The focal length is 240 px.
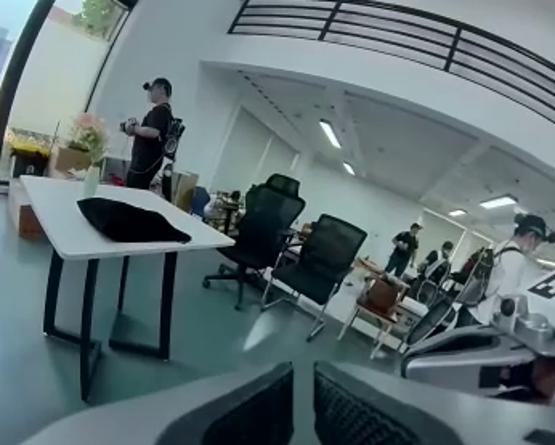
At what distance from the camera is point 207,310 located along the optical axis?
1.74 meters

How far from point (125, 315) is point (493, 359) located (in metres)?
1.70

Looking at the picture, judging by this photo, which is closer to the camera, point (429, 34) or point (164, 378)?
point (164, 378)

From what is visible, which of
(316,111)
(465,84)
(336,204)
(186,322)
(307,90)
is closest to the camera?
(186,322)

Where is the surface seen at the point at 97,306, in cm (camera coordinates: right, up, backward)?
(-113.2, -49.2, -129.1)

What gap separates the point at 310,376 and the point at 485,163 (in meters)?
3.58

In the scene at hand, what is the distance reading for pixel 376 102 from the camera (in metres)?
2.97

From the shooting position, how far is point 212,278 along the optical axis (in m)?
2.11

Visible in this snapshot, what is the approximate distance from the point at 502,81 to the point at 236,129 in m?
4.29

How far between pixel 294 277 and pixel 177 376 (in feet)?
3.71

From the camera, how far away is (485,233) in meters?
3.85

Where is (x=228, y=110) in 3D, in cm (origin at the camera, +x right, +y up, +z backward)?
(-90.4, 204.1, -424.5)

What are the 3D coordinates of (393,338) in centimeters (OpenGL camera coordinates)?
(117.0, -117.1, -212.2)

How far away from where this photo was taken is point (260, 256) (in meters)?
2.10

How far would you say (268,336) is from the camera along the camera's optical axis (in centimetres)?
170.0

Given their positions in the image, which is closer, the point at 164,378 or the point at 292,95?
the point at 164,378

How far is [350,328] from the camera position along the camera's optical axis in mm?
2282

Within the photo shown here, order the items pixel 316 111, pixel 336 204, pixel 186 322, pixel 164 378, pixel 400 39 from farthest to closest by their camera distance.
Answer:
1. pixel 336 204
2. pixel 316 111
3. pixel 400 39
4. pixel 186 322
5. pixel 164 378

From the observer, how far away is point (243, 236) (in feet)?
7.75

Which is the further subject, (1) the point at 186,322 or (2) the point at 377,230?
(2) the point at 377,230

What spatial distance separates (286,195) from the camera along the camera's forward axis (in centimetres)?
231.6

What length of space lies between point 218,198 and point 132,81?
265.6 centimetres

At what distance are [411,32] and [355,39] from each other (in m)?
0.67
